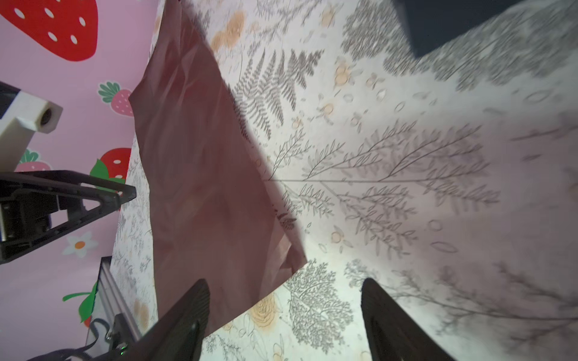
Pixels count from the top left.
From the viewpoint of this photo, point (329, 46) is 0.177 m away.
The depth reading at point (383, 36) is 0.148 m.
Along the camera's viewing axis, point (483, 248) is 0.104 m out.
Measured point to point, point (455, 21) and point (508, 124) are 0.067 m apart.
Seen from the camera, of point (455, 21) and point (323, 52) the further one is point (323, 52).
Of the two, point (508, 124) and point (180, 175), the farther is point (180, 175).
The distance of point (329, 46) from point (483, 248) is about 0.171 m.
